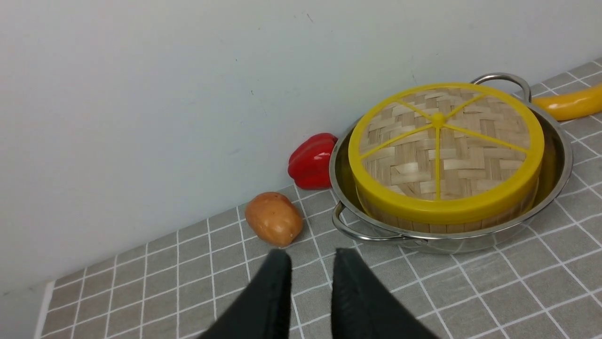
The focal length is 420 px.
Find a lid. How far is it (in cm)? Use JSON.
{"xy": [446, 144], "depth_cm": 47.6}
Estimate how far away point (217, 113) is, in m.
0.549
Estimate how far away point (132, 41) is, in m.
0.468
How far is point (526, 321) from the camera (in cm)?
41.5
